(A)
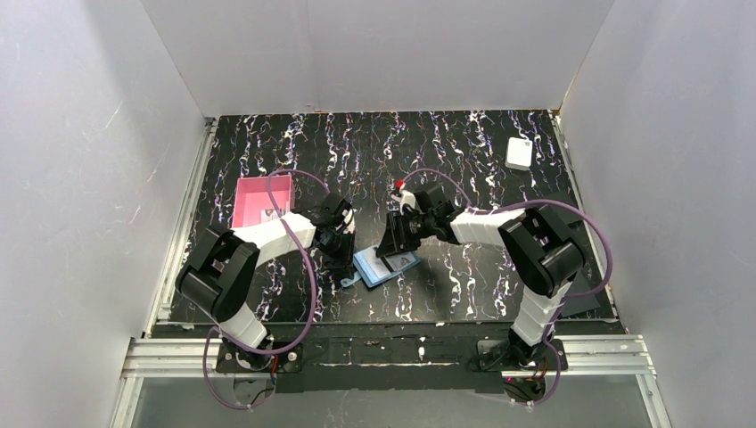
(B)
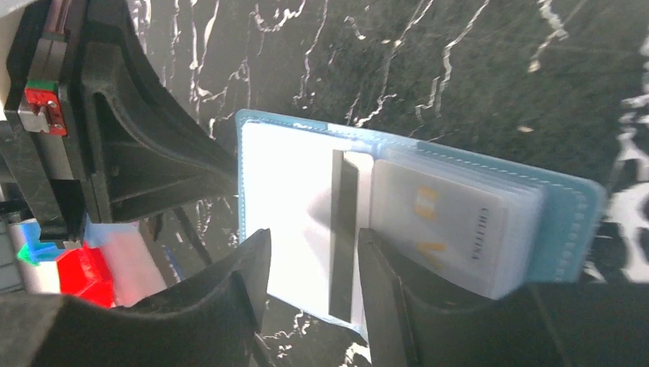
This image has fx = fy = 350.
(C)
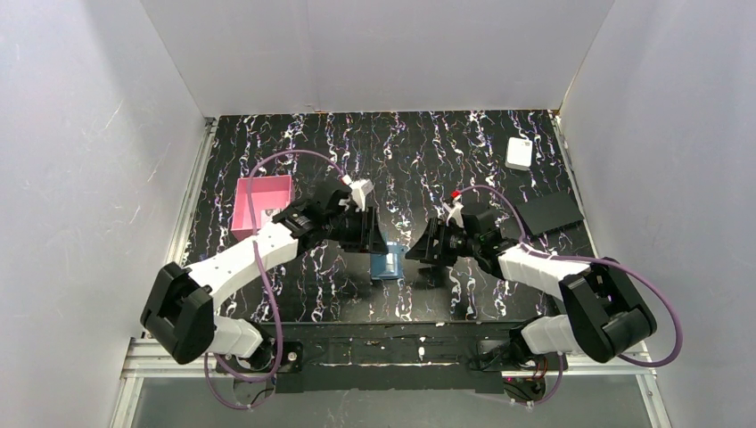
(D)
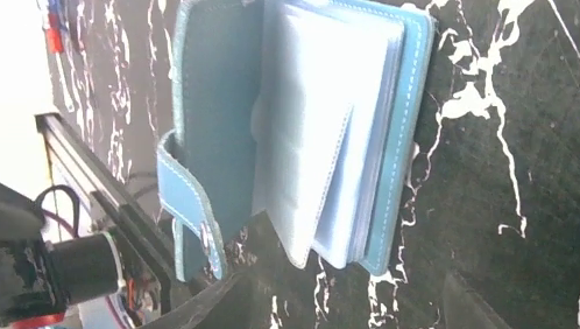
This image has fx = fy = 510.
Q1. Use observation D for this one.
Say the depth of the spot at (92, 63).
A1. 0.511 metres.

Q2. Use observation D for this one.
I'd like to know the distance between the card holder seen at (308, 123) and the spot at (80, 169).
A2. 0.492 metres.

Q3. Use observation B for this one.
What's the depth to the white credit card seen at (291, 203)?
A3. 0.174 metres.

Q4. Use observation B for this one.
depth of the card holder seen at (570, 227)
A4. 0.101 metres.

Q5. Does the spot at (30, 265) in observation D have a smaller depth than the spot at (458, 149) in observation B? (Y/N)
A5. N.

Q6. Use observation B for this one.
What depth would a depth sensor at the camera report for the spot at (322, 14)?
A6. 0.154 metres.

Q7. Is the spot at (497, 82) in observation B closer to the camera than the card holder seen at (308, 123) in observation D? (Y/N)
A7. Y.

